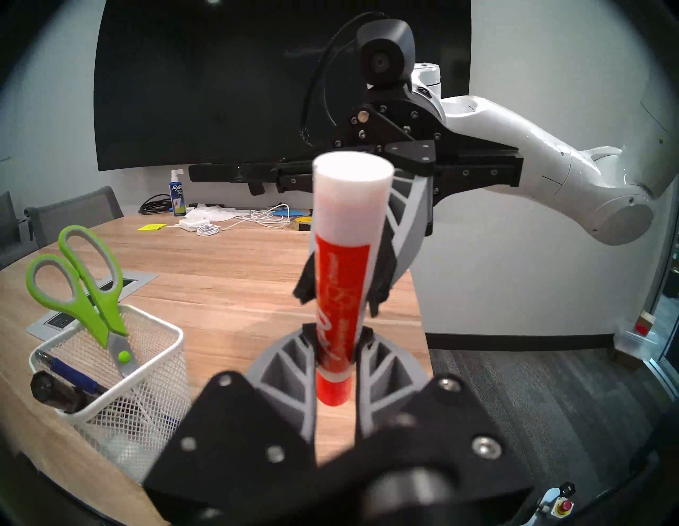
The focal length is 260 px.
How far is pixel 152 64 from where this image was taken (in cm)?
86.3

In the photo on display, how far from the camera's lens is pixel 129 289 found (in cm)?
43.5

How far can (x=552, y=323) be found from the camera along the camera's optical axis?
1.306m

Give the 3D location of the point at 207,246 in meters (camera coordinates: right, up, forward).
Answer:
(-0.347, 0.039, 0.666)

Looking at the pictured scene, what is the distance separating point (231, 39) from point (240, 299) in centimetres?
100.8

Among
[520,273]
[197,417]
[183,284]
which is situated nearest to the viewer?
[197,417]

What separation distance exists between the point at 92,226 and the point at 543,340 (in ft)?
7.654

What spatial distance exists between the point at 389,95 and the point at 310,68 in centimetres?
94.3

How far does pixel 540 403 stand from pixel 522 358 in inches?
12.83

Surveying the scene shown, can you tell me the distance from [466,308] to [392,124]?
1.379 meters

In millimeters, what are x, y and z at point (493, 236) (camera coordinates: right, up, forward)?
(728, 116, 1155)

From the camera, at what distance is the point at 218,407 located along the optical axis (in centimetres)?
6.5

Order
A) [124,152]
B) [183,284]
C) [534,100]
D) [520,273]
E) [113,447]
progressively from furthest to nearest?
1. [520,273]
2. [124,152]
3. [534,100]
4. [183,284]
5. [113,447]

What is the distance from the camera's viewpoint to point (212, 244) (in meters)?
0.683

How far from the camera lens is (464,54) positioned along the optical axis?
76.1 centimetres

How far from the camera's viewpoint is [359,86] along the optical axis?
0.860m

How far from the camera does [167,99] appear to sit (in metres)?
0.921

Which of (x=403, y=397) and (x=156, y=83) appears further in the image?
(x=156, y=83)

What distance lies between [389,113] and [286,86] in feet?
3.143

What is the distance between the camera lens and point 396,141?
0.140 meters

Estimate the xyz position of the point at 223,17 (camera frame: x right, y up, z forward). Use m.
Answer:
(-0.434, 0.926, 0.788)

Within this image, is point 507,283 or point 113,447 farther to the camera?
point 507,283

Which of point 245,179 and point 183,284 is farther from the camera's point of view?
point 245,179
